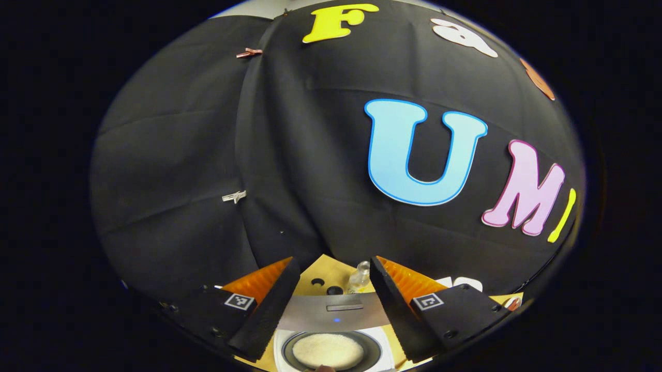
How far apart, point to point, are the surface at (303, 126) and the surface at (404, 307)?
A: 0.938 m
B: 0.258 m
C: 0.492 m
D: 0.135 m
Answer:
C: 0.492 m
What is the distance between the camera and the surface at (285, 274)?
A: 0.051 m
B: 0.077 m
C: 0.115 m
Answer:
C: 0.115 m
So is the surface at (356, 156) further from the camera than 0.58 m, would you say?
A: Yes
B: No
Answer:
B: No
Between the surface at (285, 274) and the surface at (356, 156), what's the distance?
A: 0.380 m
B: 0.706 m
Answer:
A: 0.380 m
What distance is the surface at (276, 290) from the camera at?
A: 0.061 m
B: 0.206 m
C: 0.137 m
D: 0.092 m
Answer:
D: 0.092 m
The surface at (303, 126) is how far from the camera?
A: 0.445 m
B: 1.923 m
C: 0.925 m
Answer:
A: 0.445 m
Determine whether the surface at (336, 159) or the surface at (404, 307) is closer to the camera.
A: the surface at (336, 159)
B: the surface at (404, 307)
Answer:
B: the surface at (404, 307)
